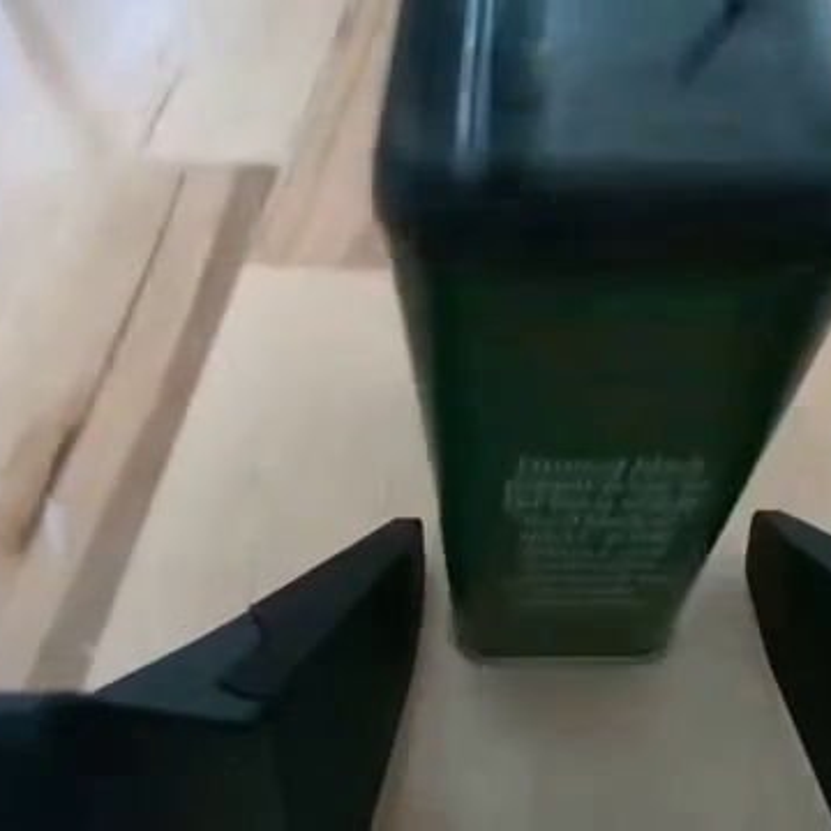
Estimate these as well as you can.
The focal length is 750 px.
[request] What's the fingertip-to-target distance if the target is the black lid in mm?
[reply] about 73 mm
